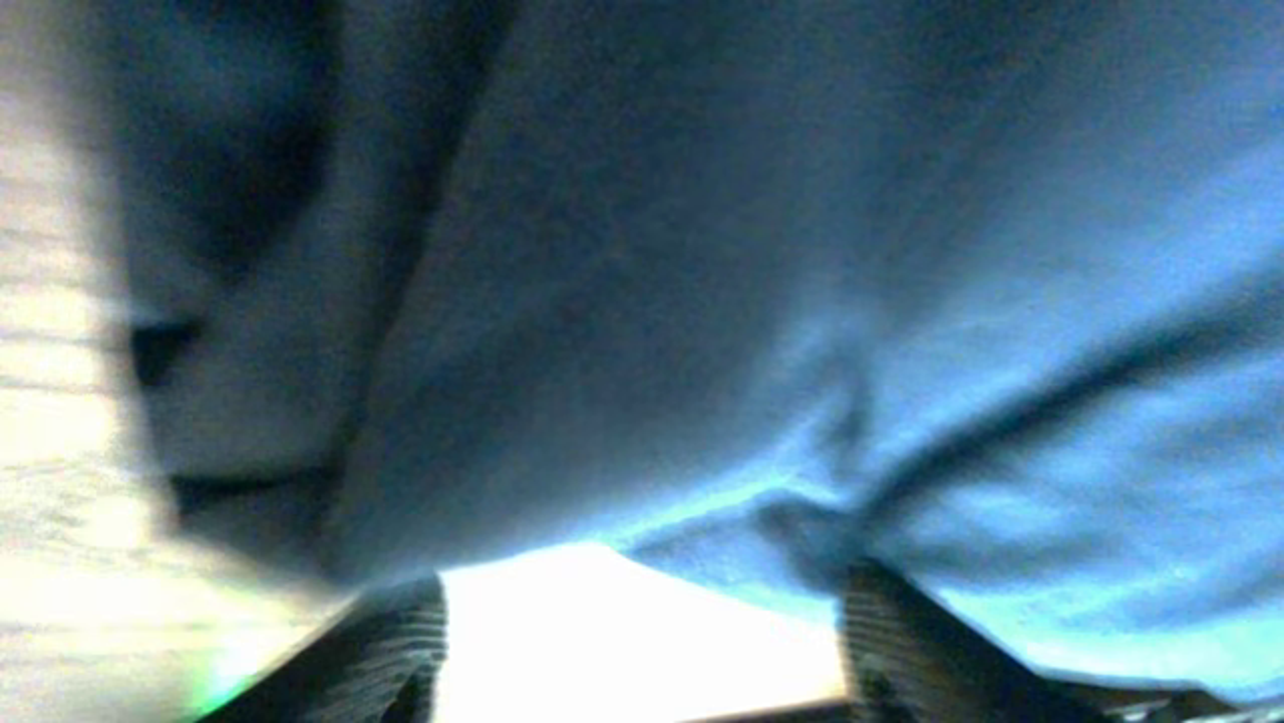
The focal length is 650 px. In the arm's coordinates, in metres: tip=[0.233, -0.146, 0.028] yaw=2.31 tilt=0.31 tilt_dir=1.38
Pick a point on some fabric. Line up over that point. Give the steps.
Fabric: pixel (755, 290)
Going straight down, the gripper lands at: (604, 415)
Offset right in the image: about 0.028 m
Offset up in the image: about 0.023 m
Image right, in the arm's axes = (cos(yaw), sin(yaw)) = (cos(2.31), sin(2.31)) = (-0.674, 0.739)
Image up, in the arm's axes = (-sin(yaw), cos(yaw)) = (-0.739, -0.674)
Move = offset right * image right + offset up * image up = 0.028 * (-0.674, 0.739) + 0.023 * (-0.739, -0.674) = (-0.036, 0.005) m
Target = tip + move = (0.233, -0.146) + (-0.036, 0.005) = (0.197, -0.141) m
Length of the move = sqrt((-0.036)^2 + 0.005^2) = 0.036 m
Already lined up (within 0.02 m)? 0.036 >= 0.02, so no
